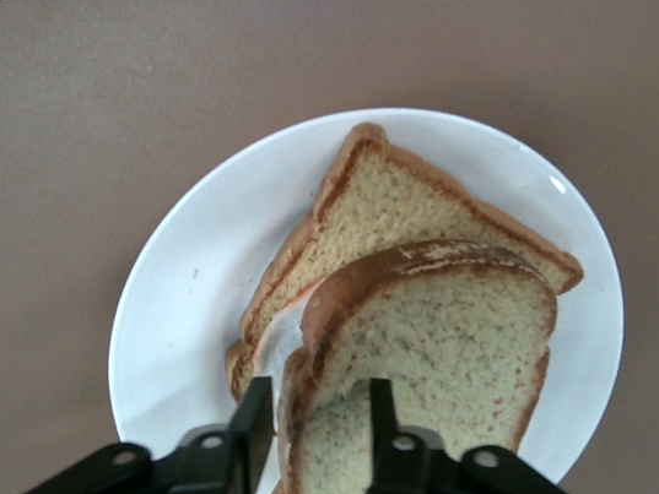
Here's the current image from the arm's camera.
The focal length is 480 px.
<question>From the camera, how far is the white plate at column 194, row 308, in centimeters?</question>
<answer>20.1</answer>
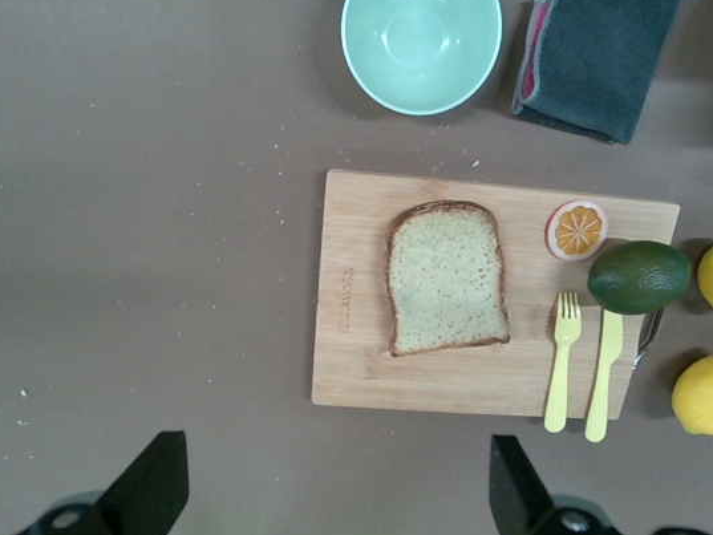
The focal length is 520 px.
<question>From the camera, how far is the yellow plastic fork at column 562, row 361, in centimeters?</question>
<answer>50.9</answer>
